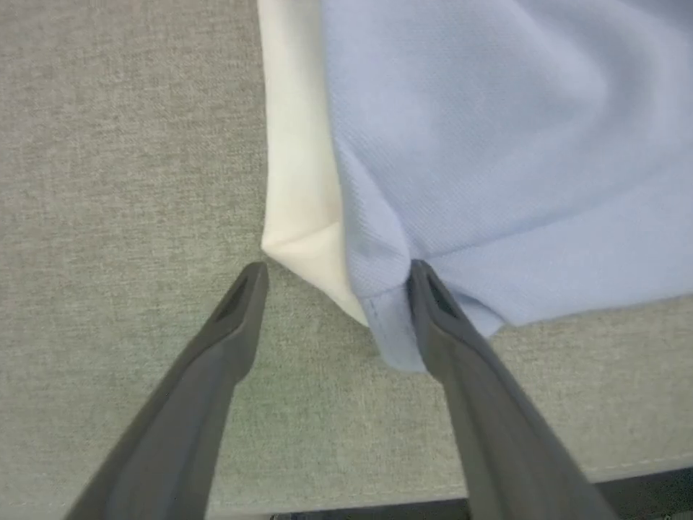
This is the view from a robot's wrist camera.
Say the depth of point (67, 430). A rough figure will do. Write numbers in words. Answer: Twelve centimetres
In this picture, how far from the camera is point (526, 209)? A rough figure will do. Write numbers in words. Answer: Eleven centimetres
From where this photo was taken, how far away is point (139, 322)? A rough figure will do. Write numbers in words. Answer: Eleven centimetres
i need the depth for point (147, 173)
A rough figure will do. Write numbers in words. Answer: Eleven centimetres
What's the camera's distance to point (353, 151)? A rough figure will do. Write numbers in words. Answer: Ten centimetres
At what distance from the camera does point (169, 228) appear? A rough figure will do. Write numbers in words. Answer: Eleven centimetres
